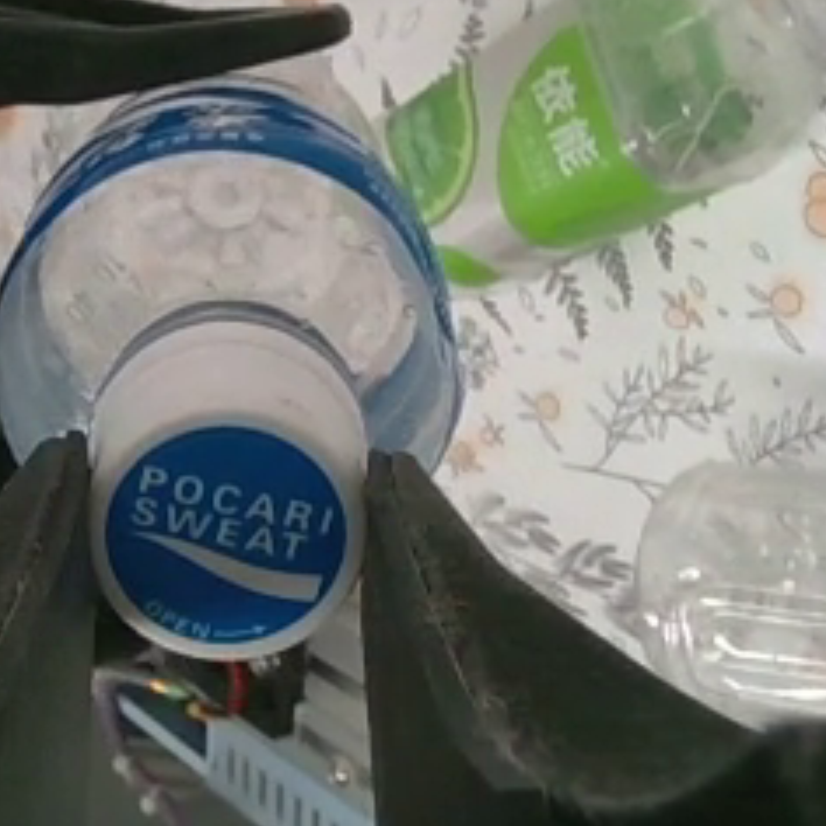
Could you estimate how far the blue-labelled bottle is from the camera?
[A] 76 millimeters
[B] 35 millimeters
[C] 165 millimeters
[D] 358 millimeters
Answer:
C
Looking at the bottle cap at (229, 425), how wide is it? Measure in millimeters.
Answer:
26 millimeters
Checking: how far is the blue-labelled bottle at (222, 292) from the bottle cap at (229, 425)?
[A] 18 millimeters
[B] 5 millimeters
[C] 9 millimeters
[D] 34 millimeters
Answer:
D
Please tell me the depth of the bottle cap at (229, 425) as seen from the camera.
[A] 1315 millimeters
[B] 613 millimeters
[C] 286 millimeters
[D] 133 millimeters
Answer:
D
